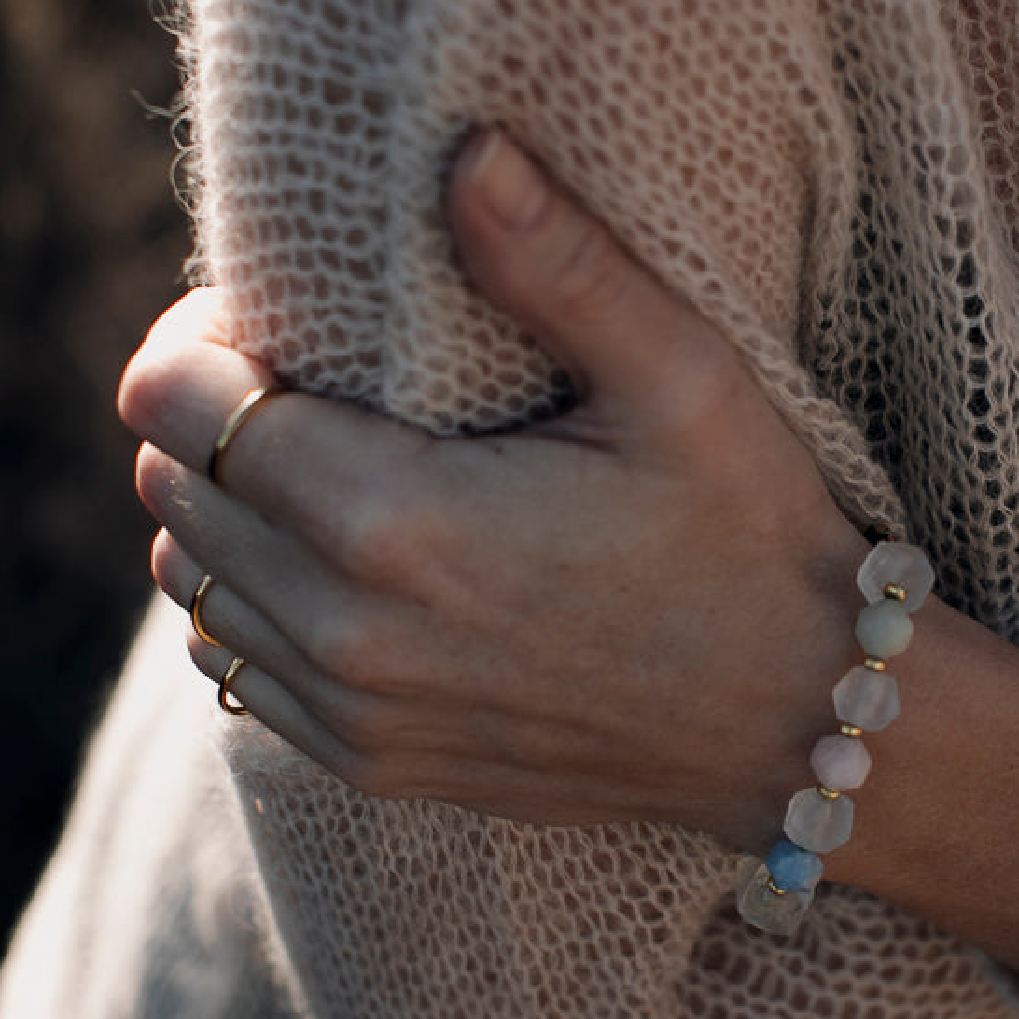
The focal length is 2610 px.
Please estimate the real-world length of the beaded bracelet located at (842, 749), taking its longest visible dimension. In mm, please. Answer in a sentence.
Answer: At full length, the beaded bracelet located at (842, 749) measures close to 70 mm.
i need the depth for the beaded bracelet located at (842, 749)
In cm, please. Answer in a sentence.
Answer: The camera sees the beaded bracelet located at (842, 749) at a depth of 45 cm.
